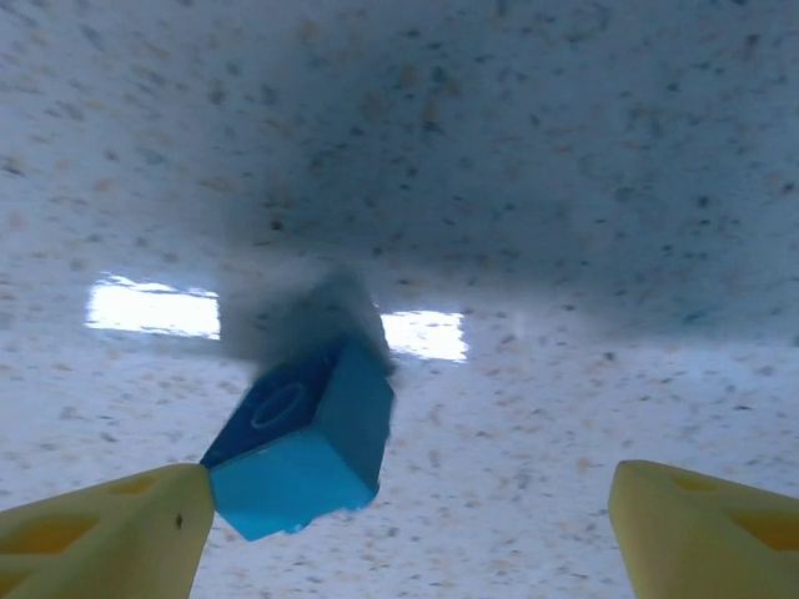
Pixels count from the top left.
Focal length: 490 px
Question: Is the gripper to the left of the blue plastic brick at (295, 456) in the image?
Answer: no

